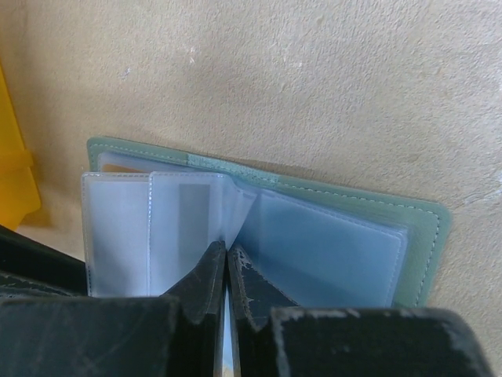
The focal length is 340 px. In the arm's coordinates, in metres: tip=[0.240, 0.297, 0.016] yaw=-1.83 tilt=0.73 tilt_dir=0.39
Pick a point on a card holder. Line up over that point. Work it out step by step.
Card holder: at (427, 236)
Spot straight below the gripper: (234, 248)
Offset right in the image: about 0.073 m
Offset up in the image: about 0.019 m
Image right, in the arm's axes = (cos(yaw), sin(yaw)) = (cos(-1.83), sin(-1.83)) = (-0.256, -0.967)
Image up, in the arm's axes = (-sin(yaw), cos(yaw)) = (0.967, -0.256)
Move = offset right * image right + offset up * image up = 0.073 * (-0.256, -0.967) + 0.019 * (0.967, -0.256) = (0.000, -0.075) m
Goal = tip + move = (0.240, 0.297) + (0.000, -0.075) = (0.240, 0.222) m
Distance to move = sqrt(0.000^2 + (-0.075)^2) = 0.075 m
Lined up before moving (within 0.02 m)? 0.075 >= 0.02, so no
